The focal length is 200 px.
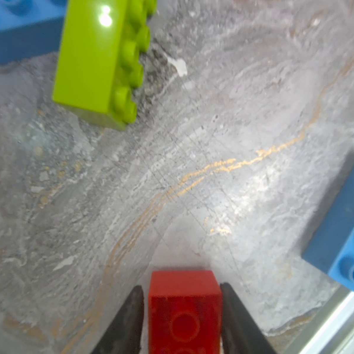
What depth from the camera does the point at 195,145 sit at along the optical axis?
0.104 metres

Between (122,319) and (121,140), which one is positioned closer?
(122,319)

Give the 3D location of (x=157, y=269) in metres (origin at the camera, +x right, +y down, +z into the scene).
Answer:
(-0.011, 0.047, 0.106)

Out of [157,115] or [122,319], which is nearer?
[122,319]

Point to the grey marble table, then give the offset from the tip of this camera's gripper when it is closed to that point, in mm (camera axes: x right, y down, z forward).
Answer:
[210, 138], offset (16, -72, 11)

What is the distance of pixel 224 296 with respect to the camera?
0.270 feet

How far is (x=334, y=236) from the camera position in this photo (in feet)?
0.317

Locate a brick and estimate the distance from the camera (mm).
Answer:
[184, 313], 78 mm

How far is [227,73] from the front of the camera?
0.339 feet

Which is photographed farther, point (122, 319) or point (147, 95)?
point (147, 95)

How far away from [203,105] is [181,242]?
0.068 m

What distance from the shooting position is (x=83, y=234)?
0.339ft

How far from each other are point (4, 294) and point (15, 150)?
0.070m

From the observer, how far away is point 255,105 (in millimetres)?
104

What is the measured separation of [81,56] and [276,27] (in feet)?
0.318

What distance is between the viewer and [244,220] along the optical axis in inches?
4.20

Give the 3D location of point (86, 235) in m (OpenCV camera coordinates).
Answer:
(-0.047, 0.028, 0.103)

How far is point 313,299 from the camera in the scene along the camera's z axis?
0.110 metres

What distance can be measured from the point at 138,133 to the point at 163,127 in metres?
0.013
